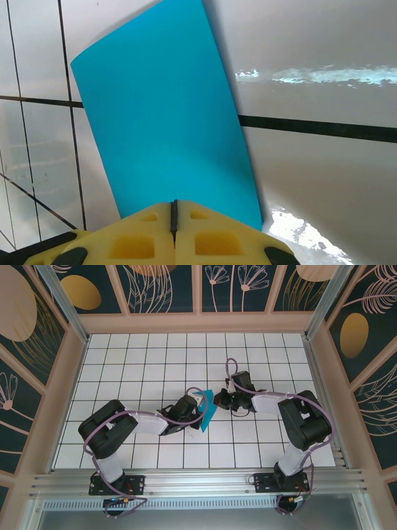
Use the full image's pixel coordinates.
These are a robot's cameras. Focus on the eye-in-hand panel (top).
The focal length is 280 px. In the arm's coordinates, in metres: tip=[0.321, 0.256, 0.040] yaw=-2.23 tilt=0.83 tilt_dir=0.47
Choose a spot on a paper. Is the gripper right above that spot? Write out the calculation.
Paper: pixel (161, 124)
Going straight down, the gripper lands at: (223, 191)
Gap right in the image ≈ -0.033 m
Gap up in the image ≈ 0.023 m
Image right, in the arm's axes = (cos(yaw), sin(yaw)) = (cos(-2.23), sin(-2.23)) = (-0.612, -0.790)
Image up, in the arm's axes = (-sin(yaw), cos(yaw)) = (0.790, -0.612)
Move = gap right · image right + gap up · image up = -0.033 · (-0.612, -0.790) + 0.023 · (0.790, -0.612) = (0.038, 0.012) m
New position = tip + move = (0.321, 0.256) + (0.038, 0.012) = (0.359, 0.268) m
Length of the move = √(0.038² + 0.012²) = 0.040 m
Lined up (within 0.02 m)? 0.040 ≥ 0.02, so no
